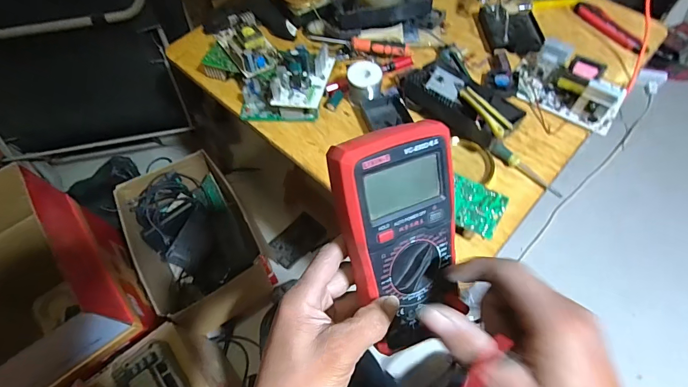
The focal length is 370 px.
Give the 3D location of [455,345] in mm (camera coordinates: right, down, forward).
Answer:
(66, 89, 216)

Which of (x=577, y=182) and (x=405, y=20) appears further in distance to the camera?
(x=577, y=182)

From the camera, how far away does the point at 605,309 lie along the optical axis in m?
0.935

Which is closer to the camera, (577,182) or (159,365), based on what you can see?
(159,365)

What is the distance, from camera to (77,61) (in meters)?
0.991

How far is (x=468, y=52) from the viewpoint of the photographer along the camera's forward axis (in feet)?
2.077

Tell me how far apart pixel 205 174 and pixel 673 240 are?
1340mm

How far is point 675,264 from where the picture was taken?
0.984 metres

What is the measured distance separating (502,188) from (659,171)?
95.4cm

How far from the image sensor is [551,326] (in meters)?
0.208

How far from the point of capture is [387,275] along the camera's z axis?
0.926 feet

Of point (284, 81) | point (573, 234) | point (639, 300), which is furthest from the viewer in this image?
point (573, 234)

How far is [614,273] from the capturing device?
3.329 ft

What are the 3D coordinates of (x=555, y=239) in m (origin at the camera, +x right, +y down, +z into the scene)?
(0.618, 0.135, 1.065)

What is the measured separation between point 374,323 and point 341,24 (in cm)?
52.7

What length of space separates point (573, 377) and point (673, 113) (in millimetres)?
1422

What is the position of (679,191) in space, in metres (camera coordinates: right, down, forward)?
(0.997, -0.006, 1.073)

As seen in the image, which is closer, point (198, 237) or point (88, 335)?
point (88, 335)

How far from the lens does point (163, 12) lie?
0.819m

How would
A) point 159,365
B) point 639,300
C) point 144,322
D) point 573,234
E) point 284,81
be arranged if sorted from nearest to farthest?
1. point 284,81
2. point 159,365
3. point 144,322
4. point 639,300
5. point 573,234

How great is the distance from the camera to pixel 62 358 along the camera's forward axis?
61.9 centimetres

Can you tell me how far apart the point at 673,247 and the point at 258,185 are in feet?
3.956

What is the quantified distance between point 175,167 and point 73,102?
1.113 feet
